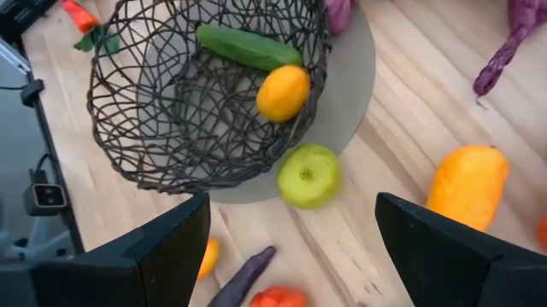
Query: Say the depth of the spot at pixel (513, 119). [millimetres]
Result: 297 mm
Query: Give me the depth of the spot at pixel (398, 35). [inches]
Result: 13.9 in
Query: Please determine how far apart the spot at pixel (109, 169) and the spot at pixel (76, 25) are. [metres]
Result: 0.290 m
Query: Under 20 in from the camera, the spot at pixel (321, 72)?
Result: Yep
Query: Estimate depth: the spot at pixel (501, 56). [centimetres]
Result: 26.7 cm
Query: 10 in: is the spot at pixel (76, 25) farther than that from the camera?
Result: Yep
